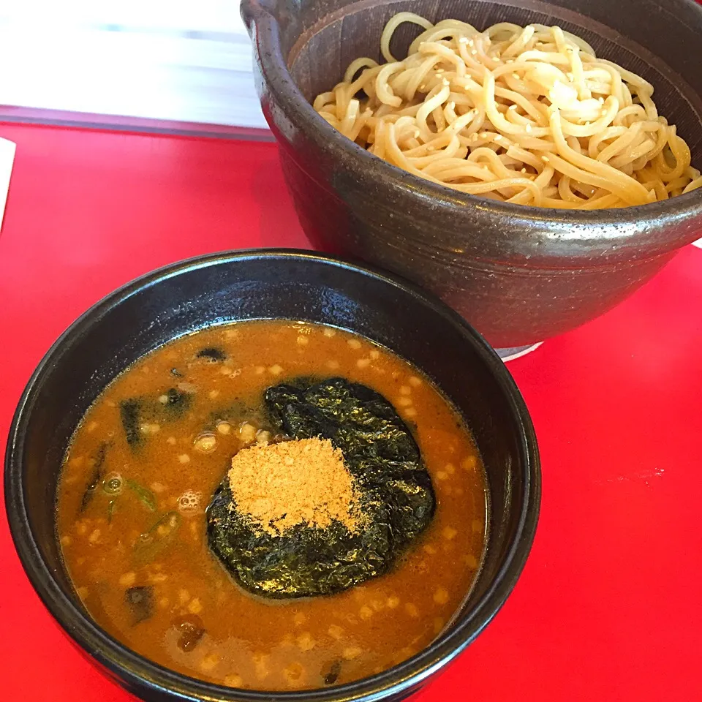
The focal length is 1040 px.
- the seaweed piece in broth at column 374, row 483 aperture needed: 67 mm
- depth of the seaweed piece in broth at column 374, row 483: 309 mm
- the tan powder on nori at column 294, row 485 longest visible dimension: 38 mm
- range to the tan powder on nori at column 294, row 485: 304 mm
